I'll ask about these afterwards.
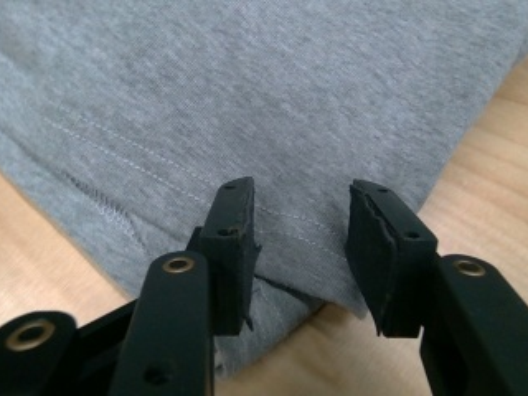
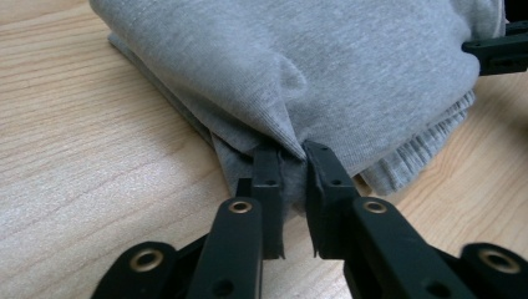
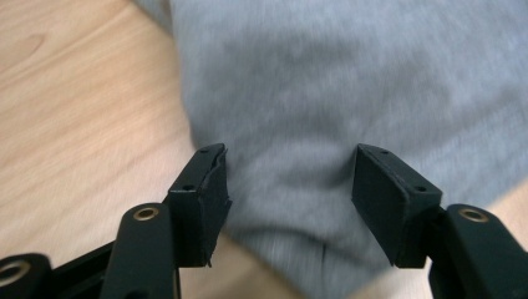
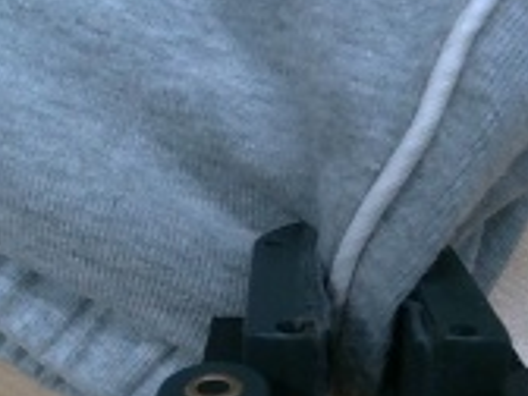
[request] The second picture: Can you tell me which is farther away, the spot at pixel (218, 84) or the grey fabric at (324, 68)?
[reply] the grey fabric at (324, 68)
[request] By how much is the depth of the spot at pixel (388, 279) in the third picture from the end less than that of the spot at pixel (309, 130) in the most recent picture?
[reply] 4.4 centimeters
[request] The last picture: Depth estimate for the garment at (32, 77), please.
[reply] 11.0 centimeters
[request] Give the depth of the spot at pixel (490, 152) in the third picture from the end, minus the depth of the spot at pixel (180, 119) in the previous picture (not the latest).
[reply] 6.5 centimeters
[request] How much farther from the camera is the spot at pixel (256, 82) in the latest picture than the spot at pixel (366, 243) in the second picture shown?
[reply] 3.9 centimeters
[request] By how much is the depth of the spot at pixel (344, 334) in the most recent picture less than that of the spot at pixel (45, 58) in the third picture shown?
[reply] 5.1 centimeters
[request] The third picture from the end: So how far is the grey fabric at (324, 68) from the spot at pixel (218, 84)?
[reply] 4.6 centimeters
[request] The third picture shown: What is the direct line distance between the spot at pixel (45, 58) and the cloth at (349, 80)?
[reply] 15.3 centimeters
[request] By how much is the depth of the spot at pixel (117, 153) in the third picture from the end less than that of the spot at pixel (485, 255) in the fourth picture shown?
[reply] 2.3 centimeters
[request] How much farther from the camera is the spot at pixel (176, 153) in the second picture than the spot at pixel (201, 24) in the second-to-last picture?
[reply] 2.3 centimeters
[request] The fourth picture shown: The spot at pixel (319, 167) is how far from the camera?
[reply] 9.5 centimeters
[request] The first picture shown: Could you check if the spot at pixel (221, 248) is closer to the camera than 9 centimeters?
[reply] yes
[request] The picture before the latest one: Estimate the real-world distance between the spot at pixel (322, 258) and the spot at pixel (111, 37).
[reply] 15.2 centimeters
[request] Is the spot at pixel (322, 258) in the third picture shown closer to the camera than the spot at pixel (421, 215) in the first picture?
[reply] yes
